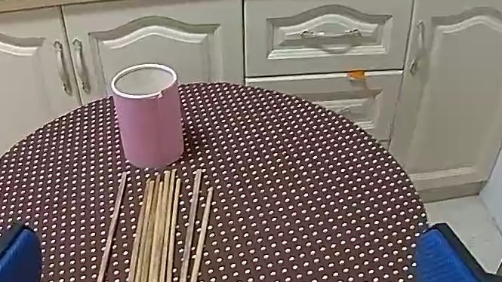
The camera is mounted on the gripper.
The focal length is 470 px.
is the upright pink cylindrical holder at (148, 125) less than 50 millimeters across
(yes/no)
No
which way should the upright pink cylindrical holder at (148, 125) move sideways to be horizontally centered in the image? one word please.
right
